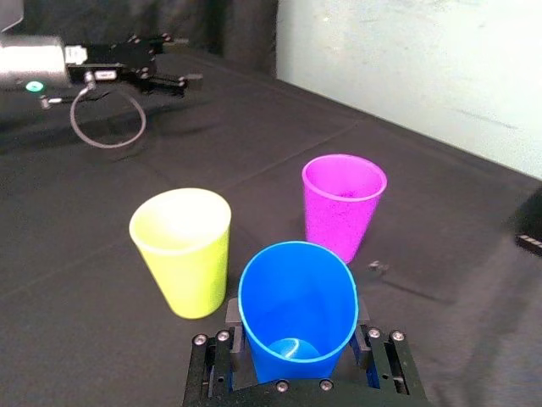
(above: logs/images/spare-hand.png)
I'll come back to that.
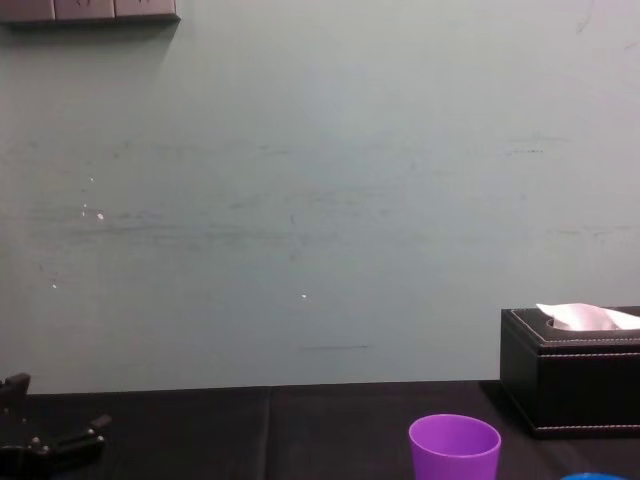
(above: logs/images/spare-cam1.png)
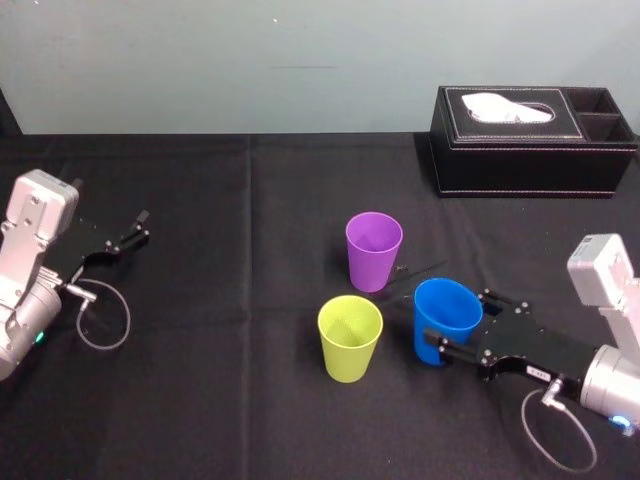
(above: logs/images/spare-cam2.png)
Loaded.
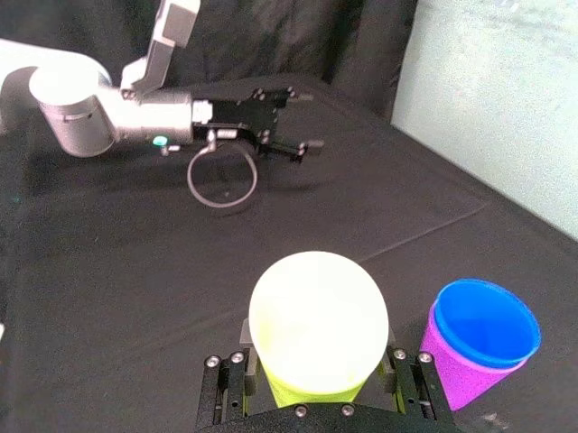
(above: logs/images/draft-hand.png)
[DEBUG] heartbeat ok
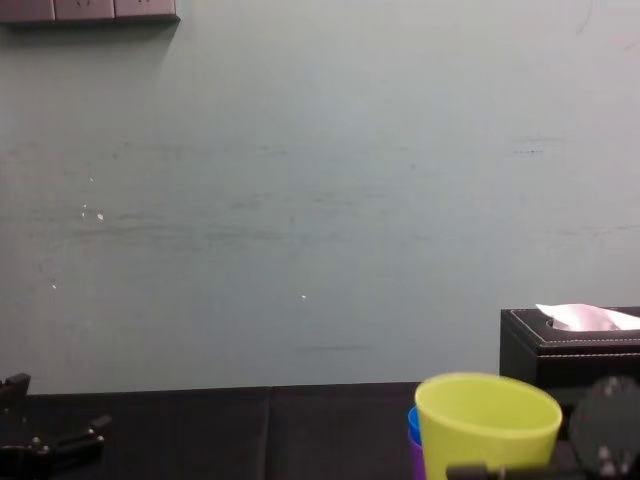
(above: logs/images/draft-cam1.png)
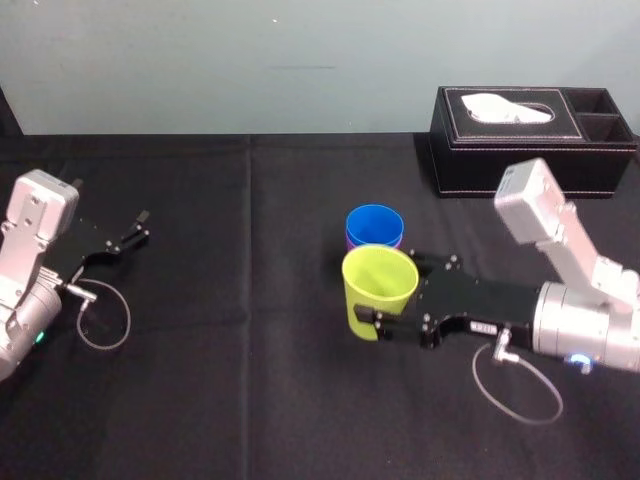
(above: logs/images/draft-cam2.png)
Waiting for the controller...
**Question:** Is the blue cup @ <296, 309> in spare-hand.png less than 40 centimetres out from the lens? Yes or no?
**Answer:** Yes

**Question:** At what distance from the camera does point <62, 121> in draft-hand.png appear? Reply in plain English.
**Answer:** 35.0 centimetres.

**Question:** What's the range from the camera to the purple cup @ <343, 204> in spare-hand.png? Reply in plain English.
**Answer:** It's 23.6 centimetres away.

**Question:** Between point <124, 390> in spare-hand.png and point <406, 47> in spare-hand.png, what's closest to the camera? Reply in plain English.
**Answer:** Point <124, 390> in spare-hand.png is nearer the lens.

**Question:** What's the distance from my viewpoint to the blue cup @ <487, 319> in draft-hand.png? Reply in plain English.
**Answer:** 26.6 centimetres or so.

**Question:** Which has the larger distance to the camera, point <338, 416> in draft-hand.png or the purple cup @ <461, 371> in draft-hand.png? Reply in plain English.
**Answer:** The purple cup @ <461, 371> in draft-hand.png is more distant.

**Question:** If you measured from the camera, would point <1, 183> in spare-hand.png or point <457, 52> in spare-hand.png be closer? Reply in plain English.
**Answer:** Point <1, 183> in spare-hand.png, I think.

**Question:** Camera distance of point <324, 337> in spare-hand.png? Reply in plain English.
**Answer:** Somewhere near 19.0 centimetres.

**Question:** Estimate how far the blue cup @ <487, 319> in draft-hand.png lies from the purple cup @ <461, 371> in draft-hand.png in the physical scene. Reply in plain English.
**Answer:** Approximately 5.9 centimetres.

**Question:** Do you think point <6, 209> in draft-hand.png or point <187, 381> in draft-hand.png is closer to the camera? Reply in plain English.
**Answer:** Point <187, 381> in draft-hand.png is closest.

